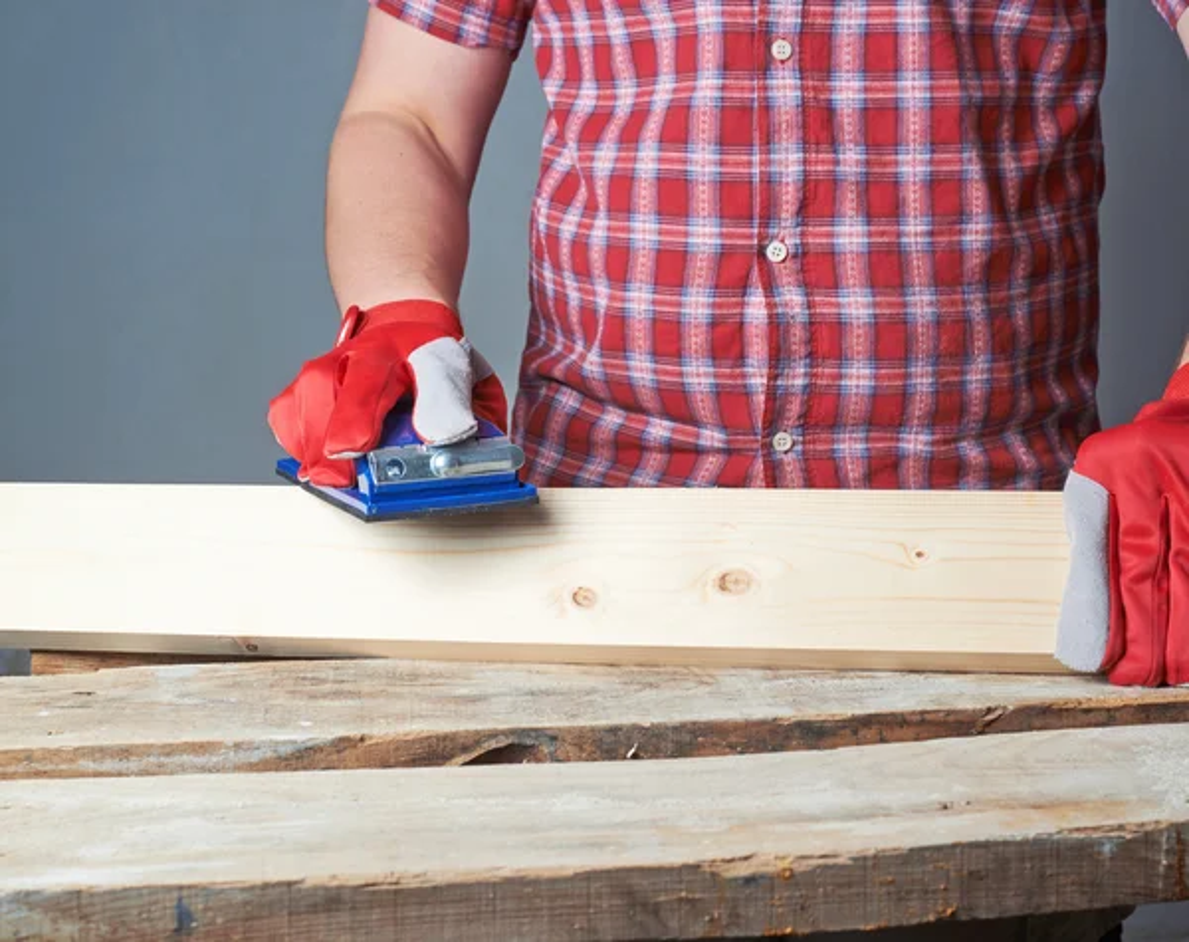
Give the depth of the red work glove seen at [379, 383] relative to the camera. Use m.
1.42 m

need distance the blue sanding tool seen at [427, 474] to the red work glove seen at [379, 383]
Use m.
0.06 m

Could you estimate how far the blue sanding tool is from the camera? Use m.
1.40 m

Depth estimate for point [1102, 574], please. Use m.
1.37 m

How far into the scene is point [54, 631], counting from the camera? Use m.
1.48 m

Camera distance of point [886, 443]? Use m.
1.62 m

